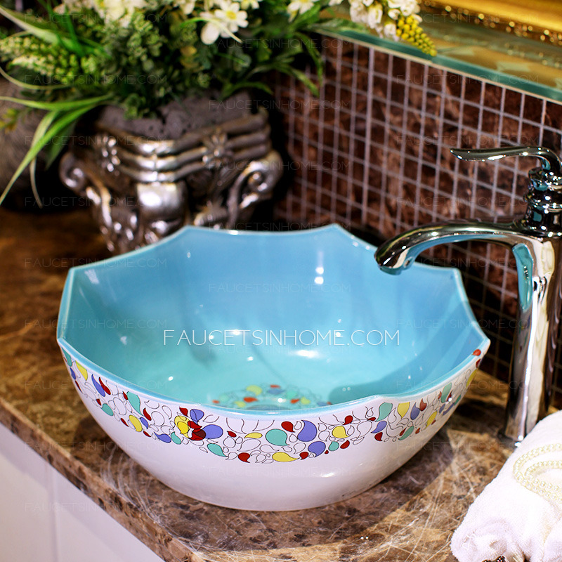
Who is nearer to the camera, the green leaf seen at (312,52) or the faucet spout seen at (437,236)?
The faucet spout.
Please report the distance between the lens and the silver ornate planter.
About 124.5 centimetres.
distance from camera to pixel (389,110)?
About 124.5 centimetres.
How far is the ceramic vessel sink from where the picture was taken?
About 120.1 centimetres.
